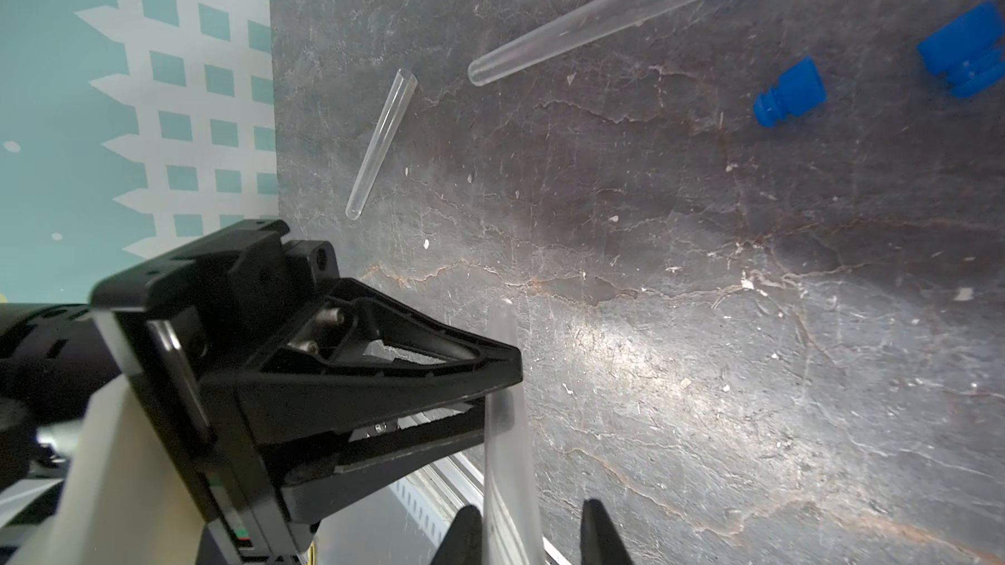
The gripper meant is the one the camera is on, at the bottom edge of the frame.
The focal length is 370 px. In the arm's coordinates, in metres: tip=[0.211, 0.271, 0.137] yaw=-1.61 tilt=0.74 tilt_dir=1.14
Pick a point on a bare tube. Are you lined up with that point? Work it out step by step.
Bare tube: at (403, 87)
Going straight down, the gripper lands at: (529, 535)
Error right in the image ≈ -0.228 m
Error up in the image ≈ 0.177 m
Image right, in the arm's axes = (cos(yaw), sin(yaw)) = (cos(-1.61), sin(-1.61)) = (-0.039, -0.999)
Image up, in the arm's axes = (-sin(yaw), cos(yaw)) = (0.999, -0.039)
Move = error right × image right + error up × image up = -0.228 × (-0.039, -0.999) + 0.177 × (0.999, -0.039) = (0.186, 0.221) m
Target = tip + move = (0.211, 0.271) + (0.186, 0.221) = (0.397, 0.492) m
Length of the move = √(0.186² + 0.221²) = 0.289 m
Lined up (within 0.02 m)? 0.289 ≥ 0.02, so no
